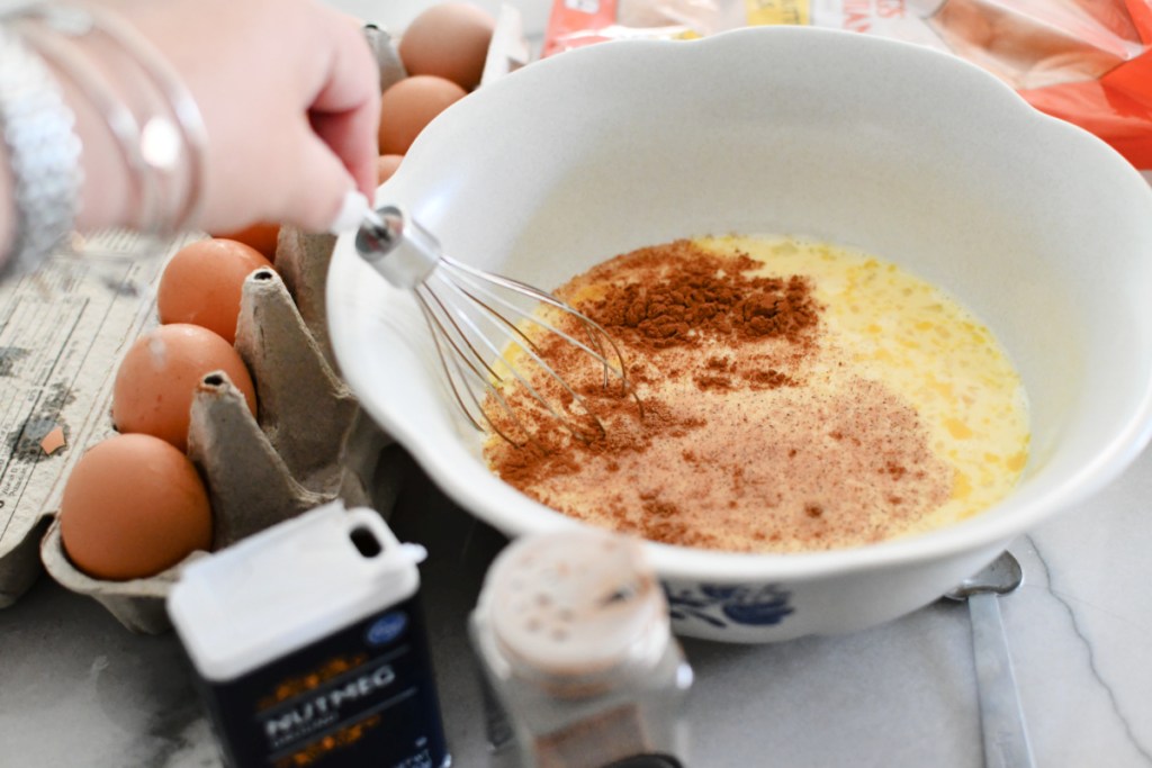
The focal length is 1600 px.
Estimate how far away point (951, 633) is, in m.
0.485
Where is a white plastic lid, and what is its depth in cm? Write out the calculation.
Location: (289, 588)
Endpoints: (179, 632), (416, 544)
Size in the image = √((416 - 179)² + (632 - 544)²) = 253 px
True size ≈ 6.2 cm
Depth = focal length · true size / size in the image = 1600 · 6.2 / 253 = 39.2 cm
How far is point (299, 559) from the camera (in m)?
0.399
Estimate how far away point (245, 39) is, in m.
0.411
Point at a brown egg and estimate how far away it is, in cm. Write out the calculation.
Location: (133, 509)
Endpoints: (60, 535), (203, 484)
Size in the image = √((203 - 60)² + (535 - 484)²) = 152 px
True size ≈ 4.4 cm
Depth = focal length · true size / size in the image = 1600 · 4.4 / 152 = 46.3 cm
